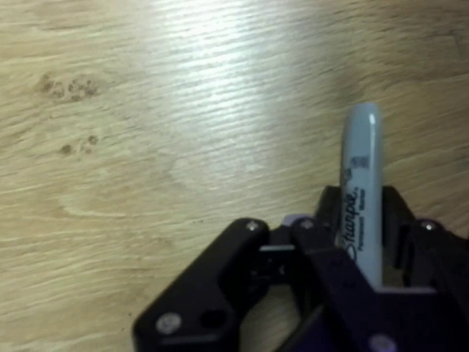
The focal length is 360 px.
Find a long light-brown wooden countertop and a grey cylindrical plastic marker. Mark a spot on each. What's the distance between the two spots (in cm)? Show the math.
Long light-brown wooden countertop: pixel (116, 220), depth ≈ 16.0 cm
Grey cylindrical plastic marker: pixel (365, 190), depth ≈ 15.4 cm
Offset across the image ≈ 11.1 cm
Depth offset = 16.0 − 15.4 = 0.6 cm
Distance = √(offset across the image² + depth offset²) = √(11.1² + 0.6²) = 11.1 cm
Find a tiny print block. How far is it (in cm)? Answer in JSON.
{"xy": [360, 162], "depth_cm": 15.6}
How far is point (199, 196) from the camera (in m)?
0.165
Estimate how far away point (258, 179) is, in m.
0.168
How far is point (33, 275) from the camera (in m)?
0.155
